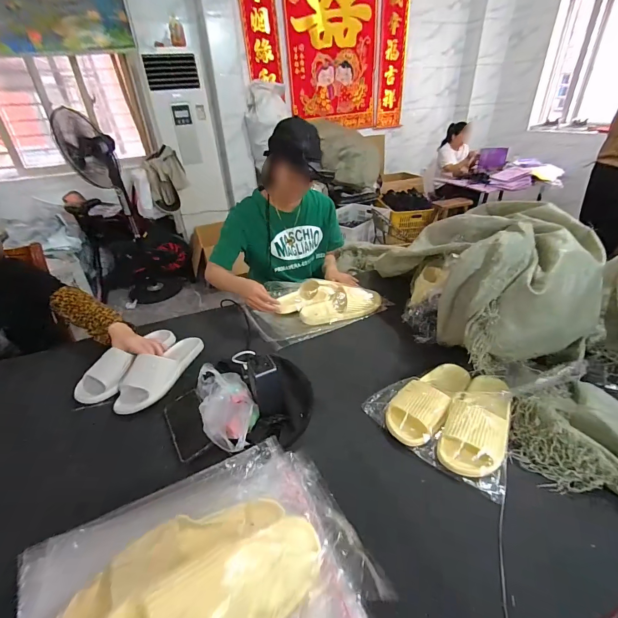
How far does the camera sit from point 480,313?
0.680 meters

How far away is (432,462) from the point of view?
0.595 meters

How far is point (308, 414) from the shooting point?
693 mm

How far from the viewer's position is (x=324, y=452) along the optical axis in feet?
2.131

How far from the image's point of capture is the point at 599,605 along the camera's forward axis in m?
0.458

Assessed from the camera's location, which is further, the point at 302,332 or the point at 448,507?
the point at 302,332

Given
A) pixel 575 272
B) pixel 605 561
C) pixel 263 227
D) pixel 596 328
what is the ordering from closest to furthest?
pixel 605 561 → pixel 575 272 → pixel 596 328 → pixel 263 227

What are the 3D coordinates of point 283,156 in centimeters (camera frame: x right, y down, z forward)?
(-8.2, -49.5, 108.3)

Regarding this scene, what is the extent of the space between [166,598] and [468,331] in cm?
64.8

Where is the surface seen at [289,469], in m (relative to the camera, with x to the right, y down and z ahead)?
(-0.034, 0.274, 0.567)

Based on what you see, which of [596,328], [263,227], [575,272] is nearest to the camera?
[575,272]

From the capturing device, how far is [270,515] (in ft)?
1.600

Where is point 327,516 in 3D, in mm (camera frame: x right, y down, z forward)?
(29, 316, 507)

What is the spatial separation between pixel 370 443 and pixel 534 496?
27.3 centimetres

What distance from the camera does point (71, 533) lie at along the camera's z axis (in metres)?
0.482

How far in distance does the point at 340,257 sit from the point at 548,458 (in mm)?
1138

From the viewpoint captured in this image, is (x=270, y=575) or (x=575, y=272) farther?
(x=575, y=272)

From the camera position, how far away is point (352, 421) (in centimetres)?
68.7

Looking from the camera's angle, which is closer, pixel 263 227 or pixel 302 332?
pixel 302 332

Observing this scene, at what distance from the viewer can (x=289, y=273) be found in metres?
1.310

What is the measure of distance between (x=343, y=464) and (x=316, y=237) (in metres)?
0.895

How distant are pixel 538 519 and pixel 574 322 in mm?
380

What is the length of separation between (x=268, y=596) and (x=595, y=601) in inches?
18.43
